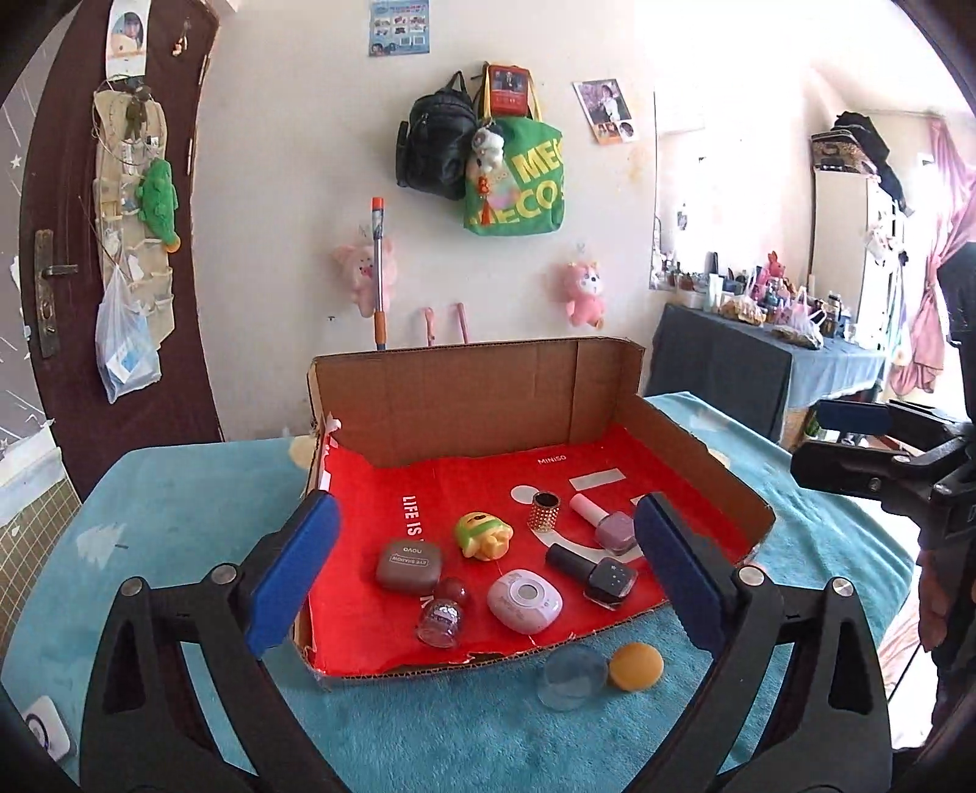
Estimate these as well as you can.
1. Is the breadth of the yellow toy at pixel column 482, row 535 smaller than 0.74 inches? True or false?
false
2. So how far is the small bottle at pixel column 438, row 626 from the yellow toy at pixel column 482, row 535, in inches? Number only.
3.3
3. Let me know the depth of the yellow toy at pixel column 482, row 535. [inches] Number only.
10.8
